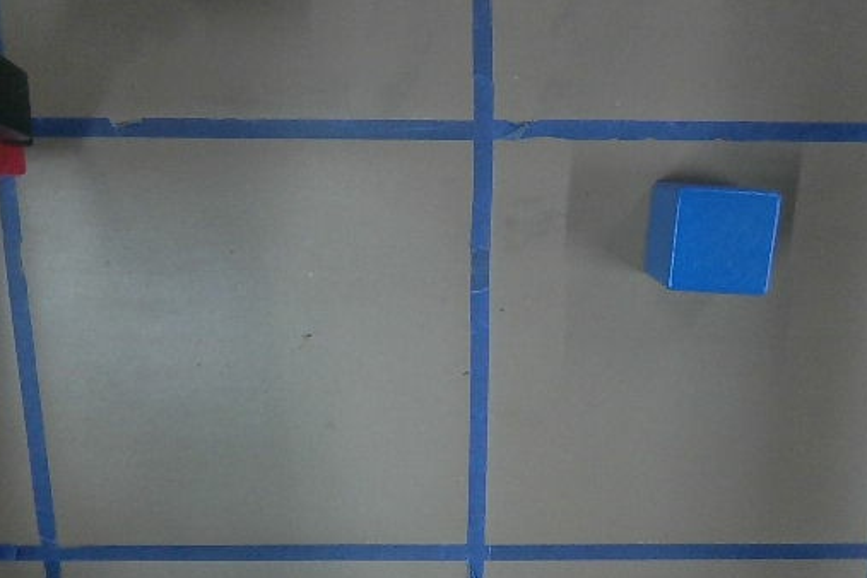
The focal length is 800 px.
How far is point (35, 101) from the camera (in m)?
0.404
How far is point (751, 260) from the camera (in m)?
0.380
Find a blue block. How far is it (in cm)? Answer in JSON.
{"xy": [710, 231], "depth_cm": 37.6}
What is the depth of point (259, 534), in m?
0.460
